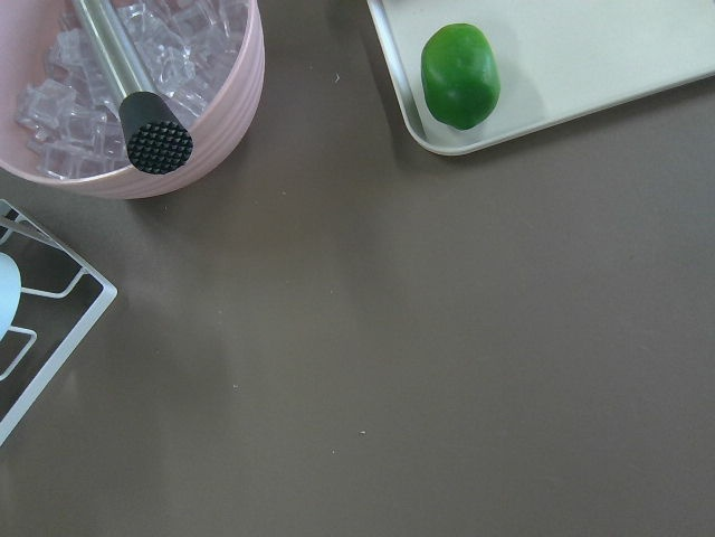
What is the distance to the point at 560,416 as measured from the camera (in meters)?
0.303

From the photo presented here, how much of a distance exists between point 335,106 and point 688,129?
9.31 inches

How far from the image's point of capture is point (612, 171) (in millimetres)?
334

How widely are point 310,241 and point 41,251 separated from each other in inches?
8.15

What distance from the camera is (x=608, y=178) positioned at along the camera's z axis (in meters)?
0.333

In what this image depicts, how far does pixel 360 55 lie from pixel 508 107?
0.391 ft

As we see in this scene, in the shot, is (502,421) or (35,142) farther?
(35,142)

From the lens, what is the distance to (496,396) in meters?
0.312

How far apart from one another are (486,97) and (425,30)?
97 mm

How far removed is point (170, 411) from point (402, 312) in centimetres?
16.9

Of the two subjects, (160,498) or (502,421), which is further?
(160,498)

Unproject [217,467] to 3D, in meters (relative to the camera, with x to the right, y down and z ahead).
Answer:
(-0.090, 0.125, 0.333)

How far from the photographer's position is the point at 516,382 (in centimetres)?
31.2

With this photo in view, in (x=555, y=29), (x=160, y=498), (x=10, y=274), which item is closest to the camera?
(x=10, y=274)

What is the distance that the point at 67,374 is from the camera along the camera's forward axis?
0.369 m

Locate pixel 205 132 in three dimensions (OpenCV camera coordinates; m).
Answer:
(-0.086, -0.078, 0.293)

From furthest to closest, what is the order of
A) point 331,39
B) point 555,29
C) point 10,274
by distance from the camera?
point 331,39 > point 555,29 > point 10,274

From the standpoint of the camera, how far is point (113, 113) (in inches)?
13.70

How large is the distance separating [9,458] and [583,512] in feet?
1.234

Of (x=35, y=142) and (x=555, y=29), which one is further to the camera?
(x=555, y=29)

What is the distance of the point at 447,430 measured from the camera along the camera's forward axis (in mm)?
313

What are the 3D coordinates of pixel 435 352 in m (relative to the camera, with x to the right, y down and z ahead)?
(0.048, 0.051, 0.326)

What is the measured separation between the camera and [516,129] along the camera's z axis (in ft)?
1.138
